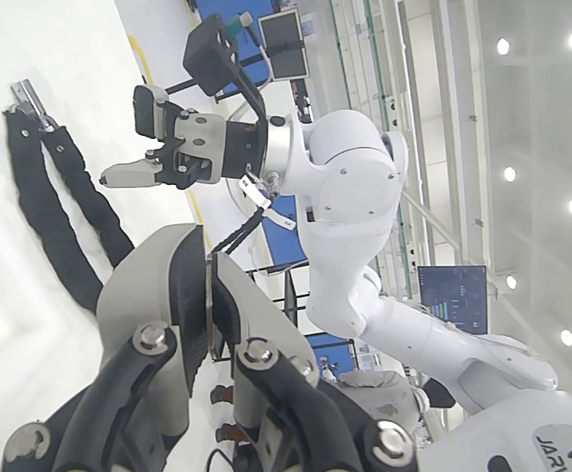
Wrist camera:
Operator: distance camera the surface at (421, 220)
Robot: About 554.7 cm from the camera.
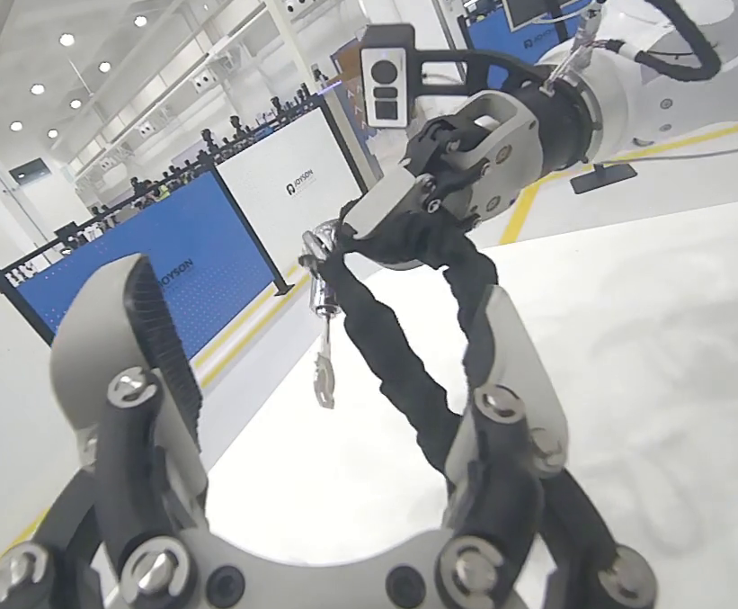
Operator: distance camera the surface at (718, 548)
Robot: About 25.7 cm from the camera.
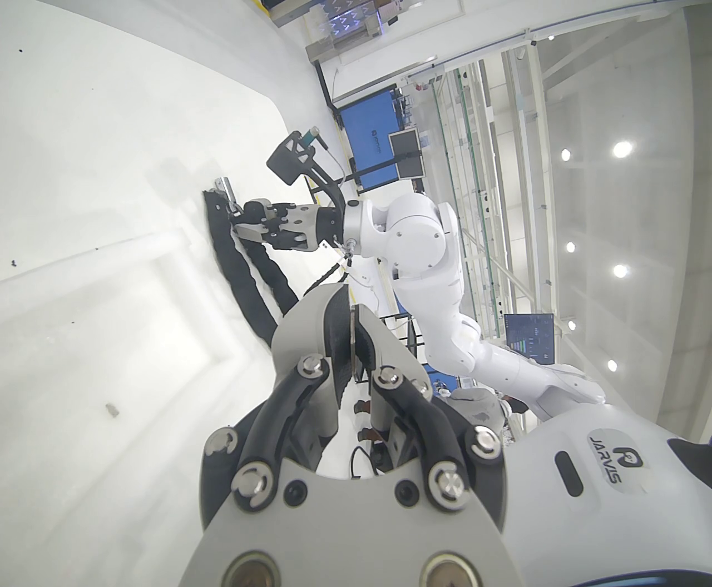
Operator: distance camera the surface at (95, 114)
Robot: About 23.6 cm from the camera.
